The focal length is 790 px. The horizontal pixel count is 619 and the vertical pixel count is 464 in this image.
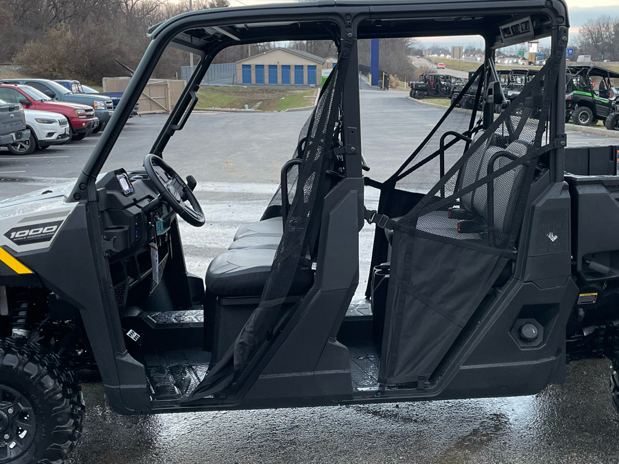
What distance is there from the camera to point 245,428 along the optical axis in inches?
171

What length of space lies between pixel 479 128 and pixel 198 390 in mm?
2069

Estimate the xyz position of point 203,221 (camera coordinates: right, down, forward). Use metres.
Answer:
(-0.54, -0.05, 4.09)

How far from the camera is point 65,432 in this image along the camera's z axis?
365cm

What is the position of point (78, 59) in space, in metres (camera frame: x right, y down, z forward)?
(-13.26, -9.99, 47.37)

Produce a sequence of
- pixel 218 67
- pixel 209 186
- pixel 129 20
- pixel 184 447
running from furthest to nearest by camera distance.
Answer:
pixel 129 20 → pixel 209 186 → pixel 218 67 → pixel 184 447

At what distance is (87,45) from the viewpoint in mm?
48214

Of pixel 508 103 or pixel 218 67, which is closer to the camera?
pixel 508 103

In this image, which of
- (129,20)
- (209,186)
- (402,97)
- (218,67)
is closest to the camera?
(218,67)

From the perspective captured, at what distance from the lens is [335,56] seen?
142 inches

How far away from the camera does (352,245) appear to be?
3507 mm

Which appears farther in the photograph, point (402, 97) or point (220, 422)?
point (402, 97)

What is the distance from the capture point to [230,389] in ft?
11.9

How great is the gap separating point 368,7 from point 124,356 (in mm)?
1884

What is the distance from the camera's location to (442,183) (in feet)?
11.9

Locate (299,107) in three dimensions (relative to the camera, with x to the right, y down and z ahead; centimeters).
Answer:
(-49, -664, 4263)

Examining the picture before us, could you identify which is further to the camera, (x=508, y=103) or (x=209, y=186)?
(x=209, y=186)

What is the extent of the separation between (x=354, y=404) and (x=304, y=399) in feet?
1.26

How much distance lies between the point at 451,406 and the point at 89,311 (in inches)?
84.3

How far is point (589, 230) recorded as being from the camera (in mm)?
3513

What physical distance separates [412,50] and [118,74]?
44.8 m

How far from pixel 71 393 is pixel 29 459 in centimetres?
33

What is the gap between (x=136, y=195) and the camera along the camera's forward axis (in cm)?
408
